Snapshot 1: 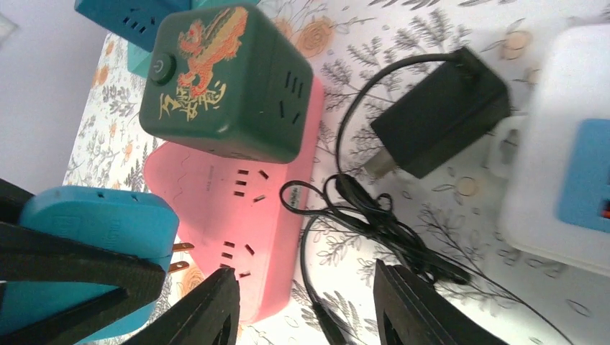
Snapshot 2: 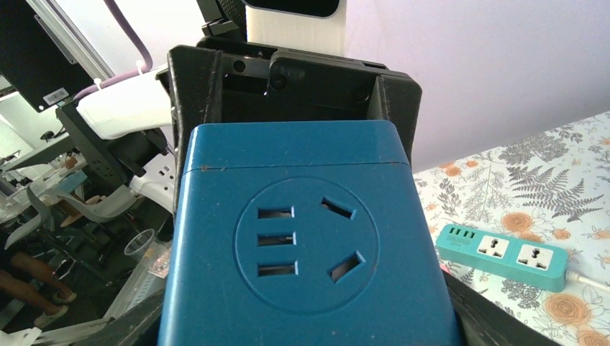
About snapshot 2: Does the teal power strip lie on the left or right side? right
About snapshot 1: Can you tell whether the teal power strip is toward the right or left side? left
